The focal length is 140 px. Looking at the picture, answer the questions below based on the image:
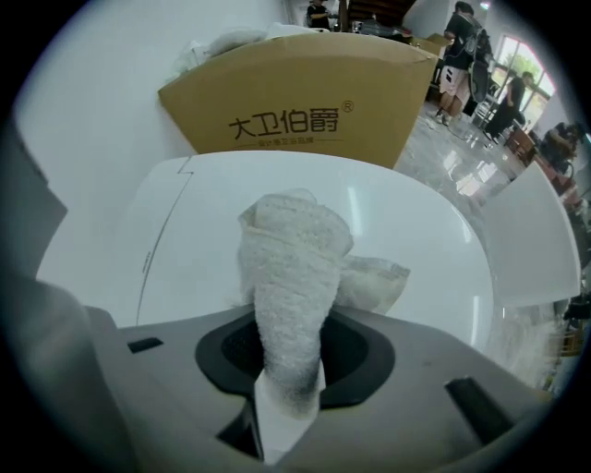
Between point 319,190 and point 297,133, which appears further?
point 297,133

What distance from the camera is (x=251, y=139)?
1.382 feet

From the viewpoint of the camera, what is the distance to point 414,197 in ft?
0.49

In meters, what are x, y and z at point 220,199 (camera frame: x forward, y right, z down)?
(0.177, -0.106, -0.047)

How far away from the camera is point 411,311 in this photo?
104 mm

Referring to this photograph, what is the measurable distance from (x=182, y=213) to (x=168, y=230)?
0.111ft

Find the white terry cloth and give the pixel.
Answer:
(296, 269)

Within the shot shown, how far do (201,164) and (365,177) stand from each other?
27.6cm

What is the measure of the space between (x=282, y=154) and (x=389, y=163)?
19.07 inches

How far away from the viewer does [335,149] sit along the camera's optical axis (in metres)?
0.43

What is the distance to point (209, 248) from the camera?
0.15m

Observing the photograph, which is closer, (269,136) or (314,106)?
(314,106)

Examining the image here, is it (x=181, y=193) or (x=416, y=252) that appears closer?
(x=416, y=252)

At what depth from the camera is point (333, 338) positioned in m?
0.07

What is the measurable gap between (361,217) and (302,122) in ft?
1.26

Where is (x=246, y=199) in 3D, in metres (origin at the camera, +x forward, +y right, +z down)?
(0.172, -0.066, -0.044)

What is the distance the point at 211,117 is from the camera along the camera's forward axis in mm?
339

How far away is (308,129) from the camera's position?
0.38 metres
